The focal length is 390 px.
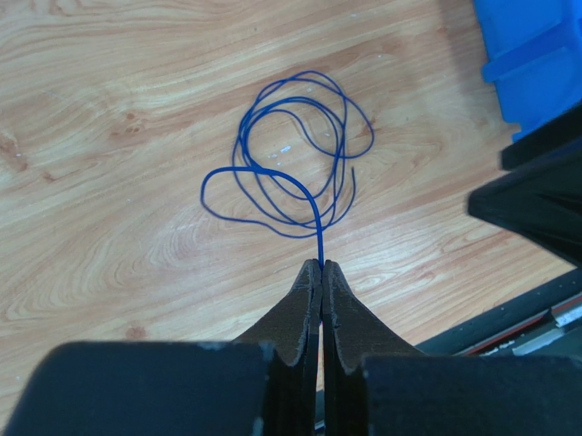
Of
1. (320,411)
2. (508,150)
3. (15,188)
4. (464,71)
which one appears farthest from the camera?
(464,71)

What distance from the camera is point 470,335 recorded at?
36.8 cm

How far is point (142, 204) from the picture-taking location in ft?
1.083

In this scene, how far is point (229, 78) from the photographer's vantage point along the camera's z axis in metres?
0.328

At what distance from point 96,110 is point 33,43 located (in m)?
0.065

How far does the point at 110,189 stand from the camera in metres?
0.327

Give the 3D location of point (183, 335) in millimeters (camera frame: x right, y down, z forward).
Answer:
(-90, 100, 340)

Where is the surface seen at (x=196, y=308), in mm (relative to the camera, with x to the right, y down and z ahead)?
(-79, 77, 340)

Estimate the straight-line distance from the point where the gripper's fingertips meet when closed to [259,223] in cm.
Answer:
19.5

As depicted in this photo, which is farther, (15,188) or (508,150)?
(15,188)

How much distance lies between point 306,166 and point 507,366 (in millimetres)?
313

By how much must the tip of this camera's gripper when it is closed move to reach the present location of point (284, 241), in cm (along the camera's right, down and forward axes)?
(-1.7, 0.0, 19.3)

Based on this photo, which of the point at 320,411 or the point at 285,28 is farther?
the point at 285,28

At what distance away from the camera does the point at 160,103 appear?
0.325m

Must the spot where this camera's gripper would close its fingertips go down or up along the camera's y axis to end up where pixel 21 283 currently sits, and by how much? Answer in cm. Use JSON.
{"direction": "down", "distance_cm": 3.1}

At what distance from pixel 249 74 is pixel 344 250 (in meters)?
0.169

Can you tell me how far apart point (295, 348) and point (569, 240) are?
156mm

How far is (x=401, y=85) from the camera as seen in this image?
0.341 m

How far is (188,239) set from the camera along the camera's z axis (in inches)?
13.19

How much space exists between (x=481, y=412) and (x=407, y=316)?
0.350 m

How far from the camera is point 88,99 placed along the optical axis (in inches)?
12.62

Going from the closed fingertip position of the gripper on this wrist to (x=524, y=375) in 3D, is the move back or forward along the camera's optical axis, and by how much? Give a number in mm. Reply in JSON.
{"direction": "back", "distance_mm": 119}

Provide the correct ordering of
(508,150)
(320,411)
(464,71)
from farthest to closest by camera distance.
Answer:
(464,71), (508,150), (320,411)

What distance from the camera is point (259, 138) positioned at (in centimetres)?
33.4

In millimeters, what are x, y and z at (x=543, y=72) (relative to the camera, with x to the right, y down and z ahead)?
(188, -108, 276)

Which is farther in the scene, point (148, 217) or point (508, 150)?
point (148, 217)

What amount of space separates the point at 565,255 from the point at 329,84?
0.233 meters
